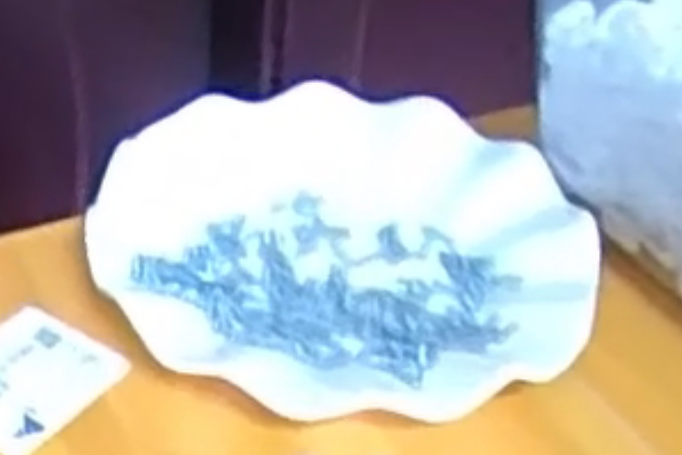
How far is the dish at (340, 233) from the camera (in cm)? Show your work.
Endpoints: (84, 246), (600, 259)
Actual size ~ 19.6 cm
Apparent size = sqrt((600 - 84)**2 + (259 - 246)**2) = 516 px
Focal length ~ 1390 px
Distance = focal length * actual size / apparent size = 1390 * 19.6 / 516 = 52.8 cm
